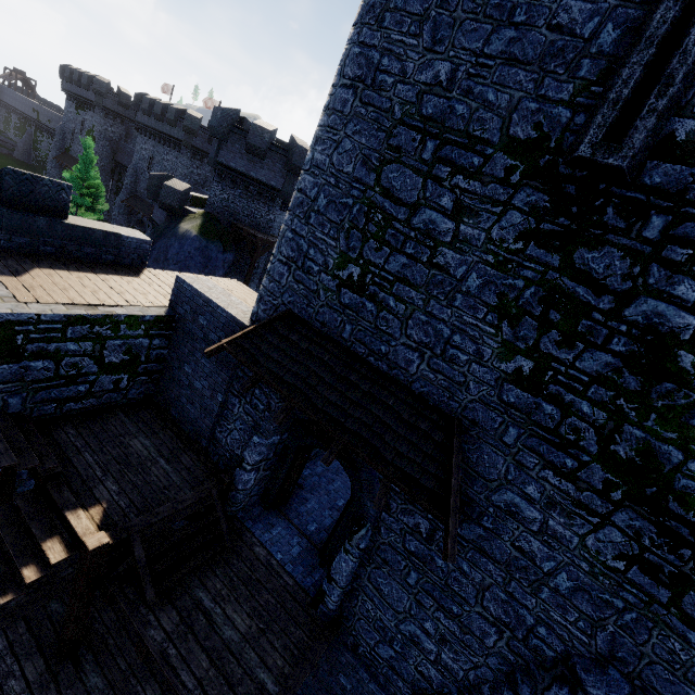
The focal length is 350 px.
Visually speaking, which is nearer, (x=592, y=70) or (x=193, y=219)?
(x=592, y=70)

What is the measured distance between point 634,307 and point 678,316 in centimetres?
47

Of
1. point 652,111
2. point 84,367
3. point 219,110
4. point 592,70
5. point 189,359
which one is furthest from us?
point 219,110

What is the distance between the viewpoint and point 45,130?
60000 mm

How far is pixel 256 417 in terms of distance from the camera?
858 centimetres

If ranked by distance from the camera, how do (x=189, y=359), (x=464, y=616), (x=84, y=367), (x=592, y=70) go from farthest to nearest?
(x=189, y=359)
(x=84, y=367)
(x=464, y=616)
(x=592, y=70)

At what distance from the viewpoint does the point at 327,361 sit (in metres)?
7.12

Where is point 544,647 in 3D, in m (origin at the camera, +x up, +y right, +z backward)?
(-4.90, 3.21, -5.67)

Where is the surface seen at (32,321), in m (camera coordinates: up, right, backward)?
(0.52, -6.39, -7.04)

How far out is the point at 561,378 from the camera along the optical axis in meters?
5.28

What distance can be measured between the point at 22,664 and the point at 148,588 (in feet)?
10.3

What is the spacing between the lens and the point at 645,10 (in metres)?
4.52

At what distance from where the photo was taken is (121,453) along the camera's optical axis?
328 inches

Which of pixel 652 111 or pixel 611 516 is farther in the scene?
pixel 611 516

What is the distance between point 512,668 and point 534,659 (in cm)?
47

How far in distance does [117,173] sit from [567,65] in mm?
61725

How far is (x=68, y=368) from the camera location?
809 cm

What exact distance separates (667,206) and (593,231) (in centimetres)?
81

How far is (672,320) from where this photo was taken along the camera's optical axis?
4602mm

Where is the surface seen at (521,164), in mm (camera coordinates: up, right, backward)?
(2816, 2682, -5348)

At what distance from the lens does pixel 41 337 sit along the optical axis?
7316 mm

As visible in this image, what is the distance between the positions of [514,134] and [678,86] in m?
1.86

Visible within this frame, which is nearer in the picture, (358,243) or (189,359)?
(358,243)
